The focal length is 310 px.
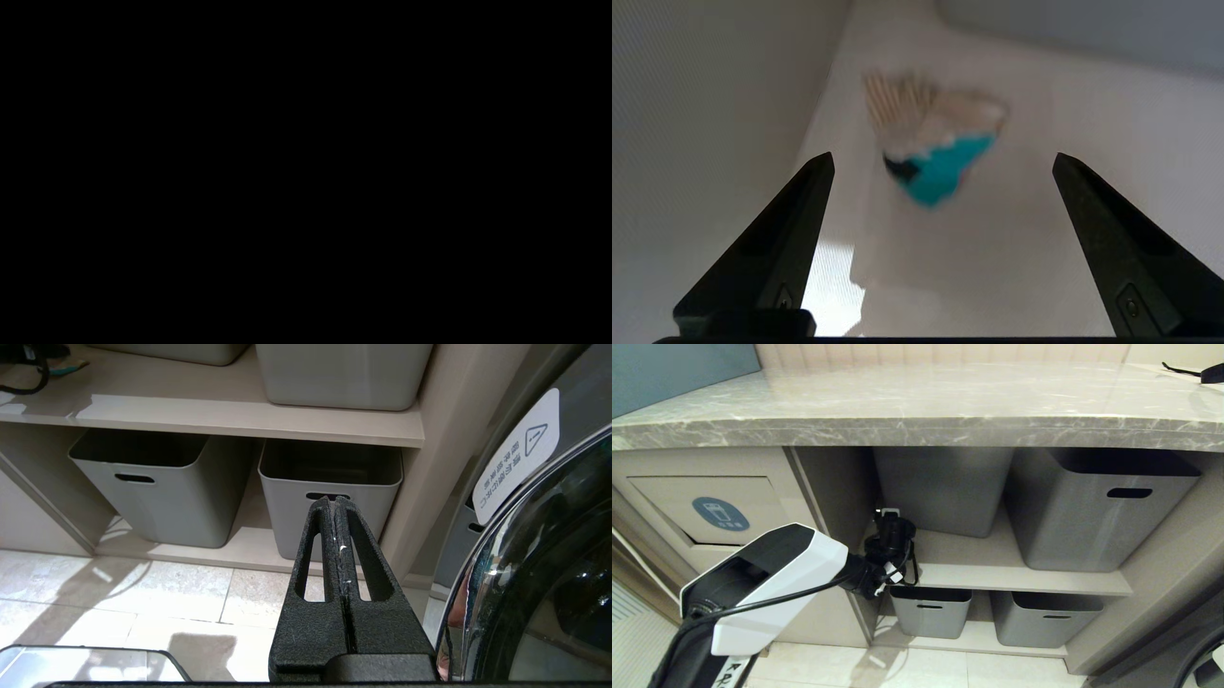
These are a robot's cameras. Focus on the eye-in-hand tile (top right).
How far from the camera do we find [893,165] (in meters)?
0.214

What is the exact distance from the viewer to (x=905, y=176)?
210 mm

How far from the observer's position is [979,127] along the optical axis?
217 mm

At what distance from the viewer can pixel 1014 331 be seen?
0.554ft

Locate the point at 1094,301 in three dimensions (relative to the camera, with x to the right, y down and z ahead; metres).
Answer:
(0.097, 0.069, 0.169)

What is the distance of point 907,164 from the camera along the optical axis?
21.2cm

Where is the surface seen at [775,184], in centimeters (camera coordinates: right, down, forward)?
(-10.4, 0.6, 22.5)

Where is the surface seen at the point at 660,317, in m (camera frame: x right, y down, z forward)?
(-0.122, 0.067, 0.145)

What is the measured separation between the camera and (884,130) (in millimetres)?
226

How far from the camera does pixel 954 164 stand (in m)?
0.209

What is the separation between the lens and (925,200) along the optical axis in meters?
0.203

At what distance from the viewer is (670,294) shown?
0.150 metres
